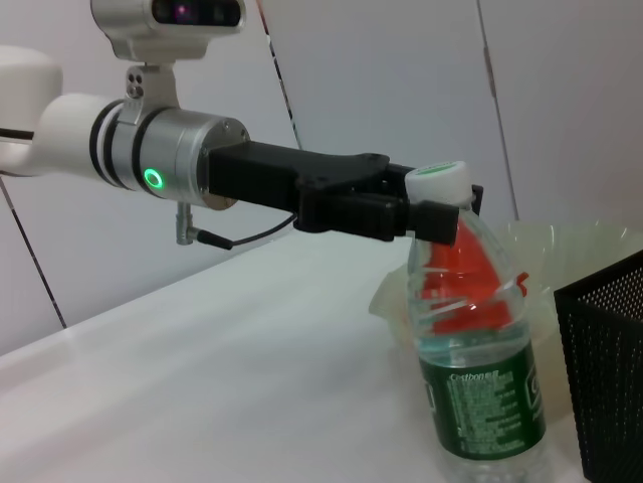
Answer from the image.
Q: Find the distance between point x=552, y=231 and the camera. Report lengths in centimeters. Digits only.
A: 54.0
Q: What's the z-distance of the bottle at x=477, y=373 from the camera (centimeters)? Digits only.
A: 30.4
Q: Give me the depth of point x=280, y=128. Report lengths in centimeters. Digits only.
A: 92.3
